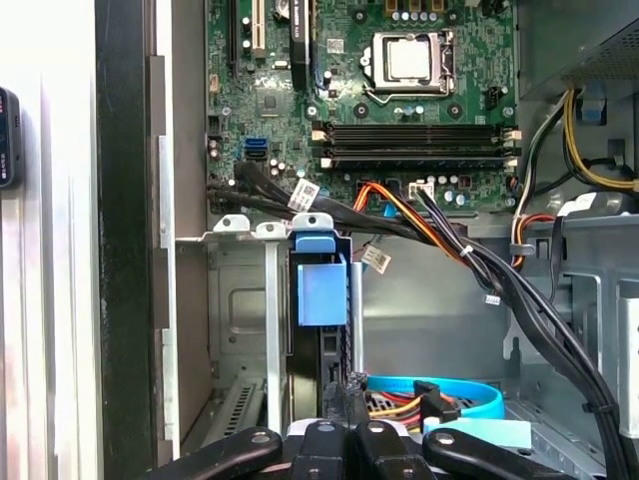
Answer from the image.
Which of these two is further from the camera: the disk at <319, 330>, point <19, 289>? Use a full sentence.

For the disk at <319, 330> versus point <19, 289>, the deeper object is point <19, 289>.

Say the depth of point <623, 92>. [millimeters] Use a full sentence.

From where the picture was taken, point <623, 92> is about 311 mm away.

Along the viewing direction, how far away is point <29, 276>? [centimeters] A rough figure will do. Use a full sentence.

From the viewpoint of this photo, point <29, 276> is 32 cm away.

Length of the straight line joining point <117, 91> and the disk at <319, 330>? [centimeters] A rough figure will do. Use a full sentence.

distance from point <117, 91> to the disk at <319, 330> is roughly 12 cm

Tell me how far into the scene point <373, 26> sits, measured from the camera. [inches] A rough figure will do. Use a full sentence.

The distance between the lens and point <373, 26> is 12 in.

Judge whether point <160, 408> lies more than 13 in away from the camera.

no

